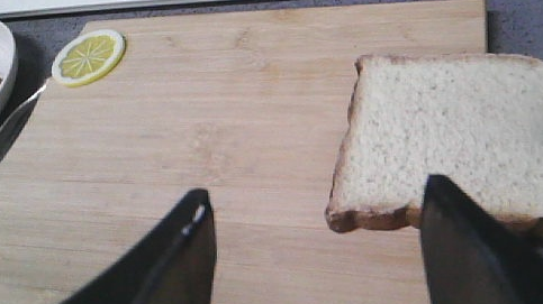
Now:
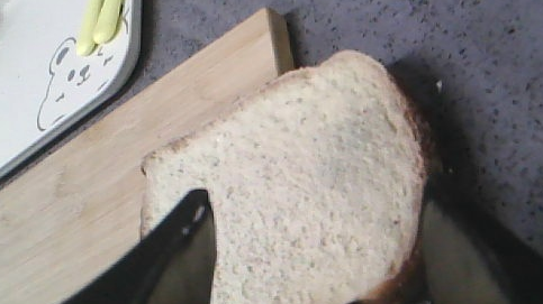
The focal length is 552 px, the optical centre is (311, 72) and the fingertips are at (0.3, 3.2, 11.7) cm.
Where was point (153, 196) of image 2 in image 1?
[367, 85]
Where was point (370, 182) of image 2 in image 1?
out of view
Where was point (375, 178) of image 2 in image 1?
out of view
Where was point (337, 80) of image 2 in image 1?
out of view
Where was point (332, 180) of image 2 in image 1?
out of view
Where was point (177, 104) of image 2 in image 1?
[377, 31]
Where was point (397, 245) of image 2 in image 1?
out of view
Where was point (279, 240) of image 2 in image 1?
[487, 159]
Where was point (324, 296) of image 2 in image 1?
[521, 206]
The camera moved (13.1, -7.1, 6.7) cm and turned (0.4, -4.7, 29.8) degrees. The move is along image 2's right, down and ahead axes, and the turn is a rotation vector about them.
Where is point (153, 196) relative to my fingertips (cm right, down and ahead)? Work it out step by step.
Match in image 1: (367, 85)
Lens distortion: small
With the camera's turn undone = (367, 85) rotated by (-0.4, 4.7, -29.8) degrees = (411, 47)
Parallax in x = 411 - 153 = 258 px
Pixels from centre = 411 - 311 = 100 px
Depth = (focal length * move right - pixels from centre * move ahead) / parallax = (552 * 13.1 - 100 * 6.7) / 258 = (7231.2 - 670) / 258 = 6561.2 / 258 = 25.4 cm
Right of the camera = (x - centre x) * depth / focal length = (153 - 311) * 25.4 / 552 = -7.3 cm
Down from the camera = (y - centre y) * depth / focal length = (196 - 72) * 25.4 / 552 = 5.7 cm
Offset = (right, down, depth) - fingertips = (-7.3, 5.7, 25.4) - (0.3, 3.2, 11.7) = (-7.6, 2.5, 13.7) cm
Between the fingers? no
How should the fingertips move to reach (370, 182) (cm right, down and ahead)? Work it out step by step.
Match in image 1: out of view, so can't triangulate
Depth ~ 19.0 cm
Right of the camera = (x - centre x) * depth / focal length = (370 - 311) * 19.0 / 552 = 2.0 cm
Down from the camera = (y - centre y) * depth / focal length = (182 - 72) * 19.0 / 552 = 3.8 cm
Offset = (right, down, depth) - fingertips = (2.0, 3.8, 19.0) - (0.3, 3.2, 11.7) = (1.7, 0.6, 7.3) cm
Between the fingers? no
